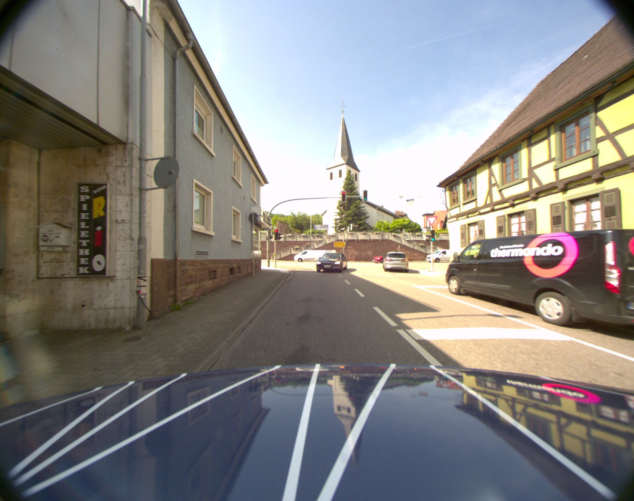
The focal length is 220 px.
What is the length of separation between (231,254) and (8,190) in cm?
632

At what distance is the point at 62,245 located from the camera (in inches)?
124

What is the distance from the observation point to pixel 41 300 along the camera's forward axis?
3274mm

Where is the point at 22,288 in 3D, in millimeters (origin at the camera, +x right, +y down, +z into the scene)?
(-4339, 511, 3262)

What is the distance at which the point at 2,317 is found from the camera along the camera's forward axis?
322cm

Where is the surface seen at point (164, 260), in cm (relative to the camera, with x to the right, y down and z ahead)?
(-350, 17, 507)

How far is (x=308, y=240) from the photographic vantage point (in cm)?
4281

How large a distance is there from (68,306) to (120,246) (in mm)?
1088

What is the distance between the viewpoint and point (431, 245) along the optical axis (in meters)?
43.3

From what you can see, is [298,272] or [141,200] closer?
[141,200]

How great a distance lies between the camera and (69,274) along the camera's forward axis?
3258 mm

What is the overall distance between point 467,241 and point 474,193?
9.22 ft

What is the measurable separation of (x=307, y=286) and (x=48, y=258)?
26.6 feet

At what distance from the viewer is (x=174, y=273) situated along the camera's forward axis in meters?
5.34

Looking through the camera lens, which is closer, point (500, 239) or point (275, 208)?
point (500, 239)

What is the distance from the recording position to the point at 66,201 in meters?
3.25

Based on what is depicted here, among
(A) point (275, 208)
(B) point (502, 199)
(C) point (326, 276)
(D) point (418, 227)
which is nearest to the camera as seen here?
(B) point (502, 199)

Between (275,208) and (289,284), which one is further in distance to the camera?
(275,208)

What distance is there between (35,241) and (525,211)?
48.1ft

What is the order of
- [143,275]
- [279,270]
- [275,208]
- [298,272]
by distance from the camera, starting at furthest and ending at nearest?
[275,208]
[279,270]
[298,272]
[143,275]

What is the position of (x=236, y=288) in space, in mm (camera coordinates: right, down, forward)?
(-3328, 1445, 9031)

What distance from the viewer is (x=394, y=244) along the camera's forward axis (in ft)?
132

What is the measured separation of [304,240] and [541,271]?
38758mm
